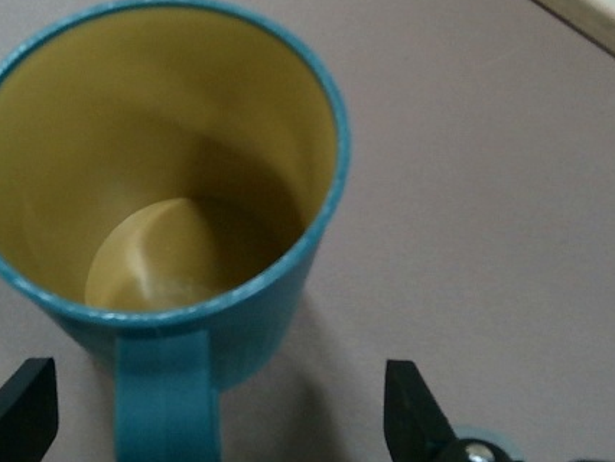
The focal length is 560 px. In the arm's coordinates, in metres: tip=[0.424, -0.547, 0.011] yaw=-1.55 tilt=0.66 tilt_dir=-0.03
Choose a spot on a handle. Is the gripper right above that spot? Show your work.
Handle: at (168, 426)
Going straight down, the gripper lands at: (220, 392)
Offset right in the picture: about -0.008 m
Offset up in the picture: about -0.019 m
Picture right, in the arm's axes = (cos(yaw), sin(yaw)) = (cos(-1.55), sin(-1.55)) = (0.021, -1.000)
Picture up, in the arm's axes = (-sin(yaw), cos(yaw)) = (1.000, 0.021)
Move = offset right * picture right + offset up * picture up = -0.008 * (0.021, -1.000) + (-0.019) * (1.000, 0.021) = (-0.019, 0.008) m
Goal = tip + move = (0.424, -0.547) + (-0.019, 0.008) = (0.405, -0.539) m
Distance to move = sqrt((-0.019)^2 + 0.008^2) = 0.021 m
Lined up (within 0.02 m)? 0.021 >= 0.02, so no
